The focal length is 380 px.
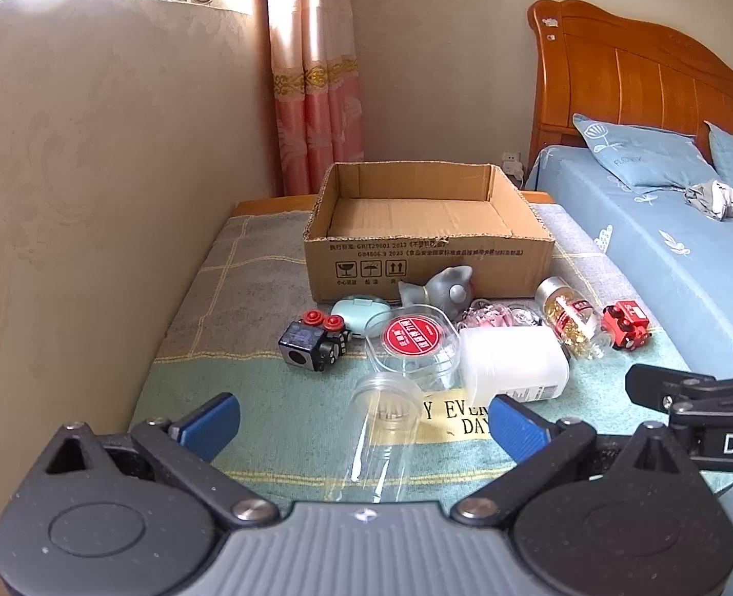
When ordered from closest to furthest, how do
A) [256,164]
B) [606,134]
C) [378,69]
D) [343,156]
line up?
[256,164]
[343,156]
[606,134]
[378,69]

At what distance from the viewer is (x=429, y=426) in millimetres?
285

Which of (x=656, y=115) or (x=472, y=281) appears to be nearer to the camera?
(x=472, y=281)

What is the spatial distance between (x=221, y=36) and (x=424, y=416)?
0.64 meters

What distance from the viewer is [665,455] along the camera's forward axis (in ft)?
0.22

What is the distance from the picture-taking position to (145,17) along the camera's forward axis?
27.5 cm

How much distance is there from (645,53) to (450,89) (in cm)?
93.1

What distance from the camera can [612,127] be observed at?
1.13 m

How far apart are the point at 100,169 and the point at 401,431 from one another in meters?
0.34

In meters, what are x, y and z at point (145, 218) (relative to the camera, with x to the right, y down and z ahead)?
(-0.228, -0.083, 0.342)

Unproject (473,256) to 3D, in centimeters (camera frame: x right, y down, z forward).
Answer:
(10.4, -4.0, 36.2)

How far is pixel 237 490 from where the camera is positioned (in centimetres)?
6.4

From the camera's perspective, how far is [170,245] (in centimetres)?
40.1

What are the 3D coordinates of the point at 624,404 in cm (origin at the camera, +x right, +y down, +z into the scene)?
(23.3, 9.4, 27.7)

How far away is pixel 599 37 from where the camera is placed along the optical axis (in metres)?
1.05

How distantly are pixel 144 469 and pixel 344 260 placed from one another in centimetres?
29.8

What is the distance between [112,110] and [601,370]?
0.52m

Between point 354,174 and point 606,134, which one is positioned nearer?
point 354,174

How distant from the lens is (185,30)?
0.37 metres

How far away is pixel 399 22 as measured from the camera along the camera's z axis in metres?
1.17

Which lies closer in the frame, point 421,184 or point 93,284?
point 93,284

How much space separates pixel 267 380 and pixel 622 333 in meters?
0.34

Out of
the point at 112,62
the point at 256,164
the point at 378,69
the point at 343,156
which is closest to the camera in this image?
the point at 112,62
